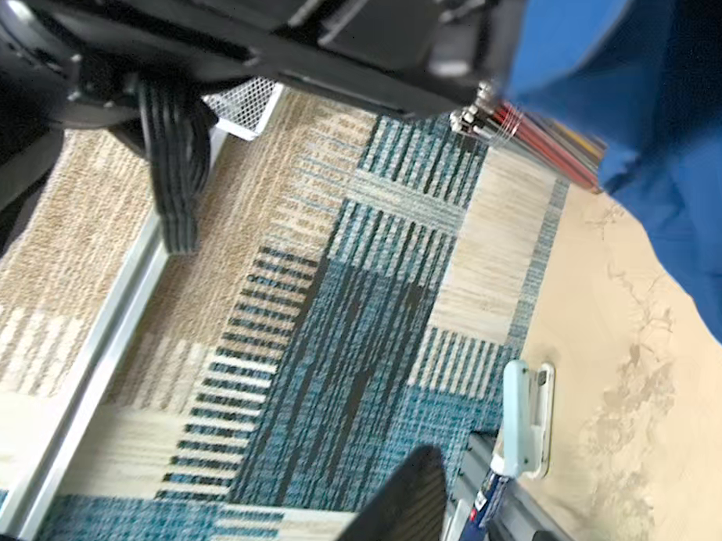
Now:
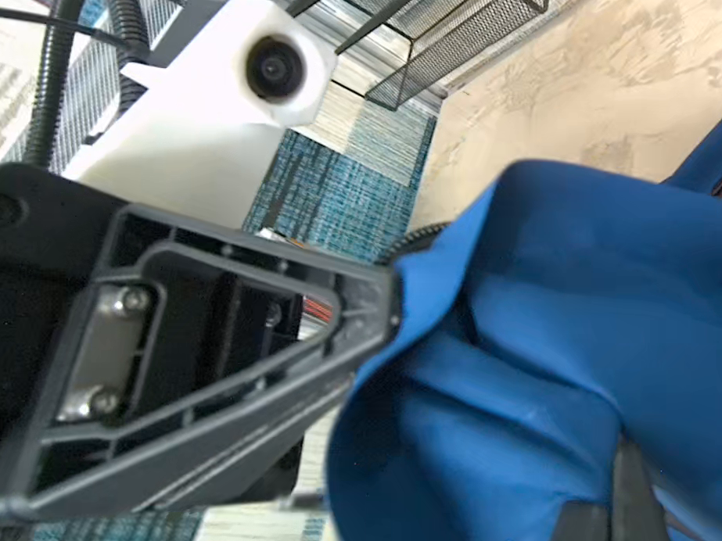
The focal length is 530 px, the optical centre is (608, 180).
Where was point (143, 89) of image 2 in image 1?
moved
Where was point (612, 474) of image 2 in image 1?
on the gripper
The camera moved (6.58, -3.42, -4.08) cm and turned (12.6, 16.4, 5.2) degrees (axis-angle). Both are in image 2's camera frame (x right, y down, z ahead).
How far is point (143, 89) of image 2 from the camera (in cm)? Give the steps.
Same point in image 1: it moved, so can't triangulate
Depth by eye ≈ 16.8 cm
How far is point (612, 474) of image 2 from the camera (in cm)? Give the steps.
Same point in image 1: it moves with the camera, so can't triangulate
Depth by eye ≈ 8.4 cm
